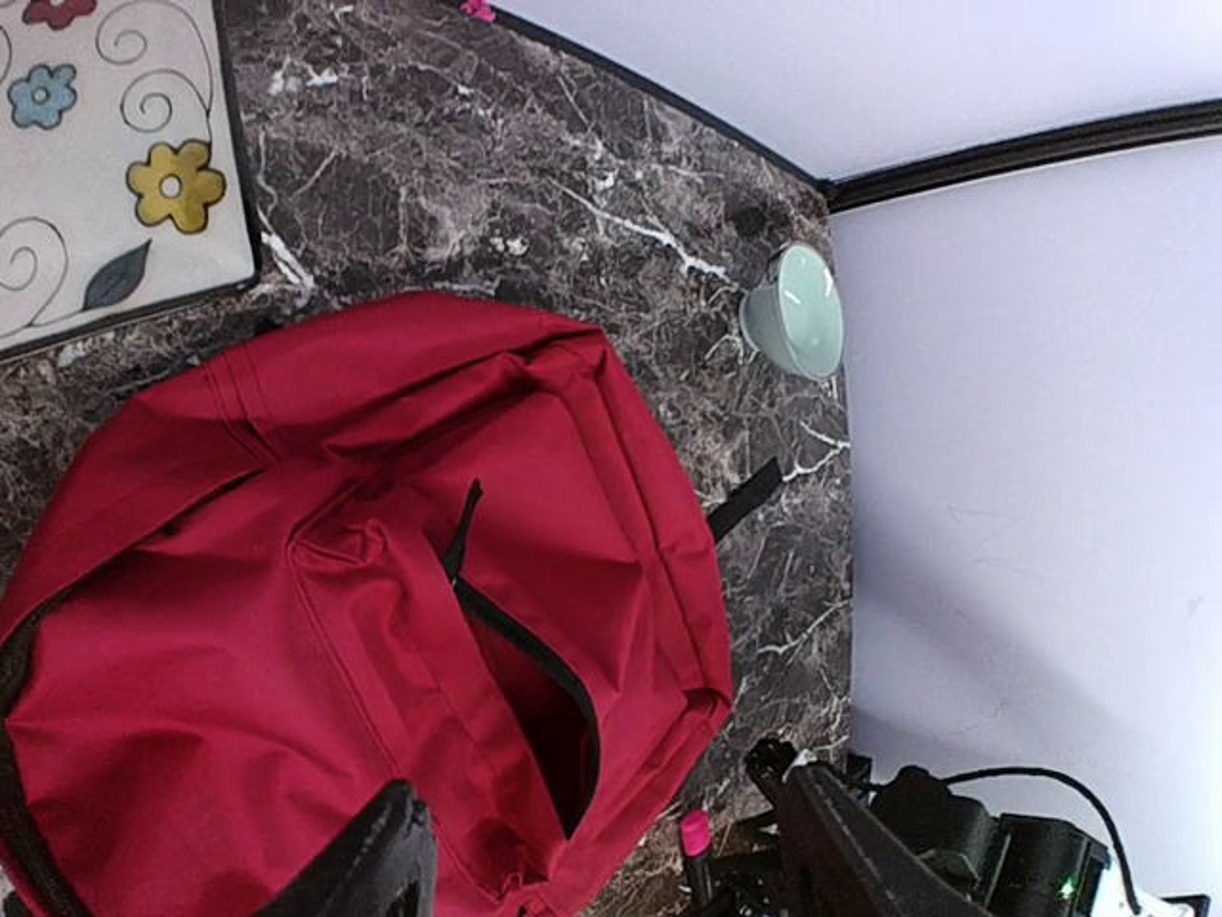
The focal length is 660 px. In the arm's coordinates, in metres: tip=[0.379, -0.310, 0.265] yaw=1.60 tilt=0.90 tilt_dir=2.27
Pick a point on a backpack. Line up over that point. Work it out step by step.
Backpack: at (392, 554)
Where the gripper would land: (609, 808)
Offset right in the image ≈ 0.051 m, after correcting for the viewing angle (in raw pixels, the point is left of the landing spot)
Offset up in the image ≈ 0.032 m
Image right, in the arm's axes = (cos(yaw), sin(yaw)) = (cos(1.60), sin(1.60)) = (-0.029, 1.000)
Image up, in the arm's axes = (-sin(yaw), cos(yaw)) = (-1.000, -0.029)
Move = offset right × image right + offset up × image up = 0.051 × (-0.029, 1.000) + 0.032 × (-1.000, -0.029) = (-0.033, 0.050) m
New position = tip + move = (0.379, -0.310) + (-0.033, 0.050) = (0.346, -0.260) m
Distance to move = √((-0.033)² + 0.050²) = 0.060 m
Lined up before moving (within 0.02 m)? 0.060 ≥ 0.02, so no
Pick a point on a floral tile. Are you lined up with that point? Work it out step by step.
Floral tile: at (125, 195)
Where the gripper would land: (609, 808)
Offset right in the image ≈ -0.070 m
Offset up in the image ≈ 0.188 m
Image right, in the arm's axes = (cos(yaw), sin(yaw)) = (cos(1.60), sin(1.60)) = (-0.029, 1.000)
Image up, in the arm's axes = (-sin(yaw), cos(yaw)) = (-1.000, -0.029)
Move = offset right × image right + offset up × image up = -0.070 × (-0.029, 1.000) + 0.188 × (-1.000, -0.029) = (-0.186, -0.075) m
New position = tip + move = (0.379, -0.310) + (-0.186, -0.075) = (0.193, -0.385) m
Distance to move = √((-0.186)² + (-0.075)²) = 0.201 m
Lined up (within 0.02 m)? 0.201 ≥ 0.02, so no
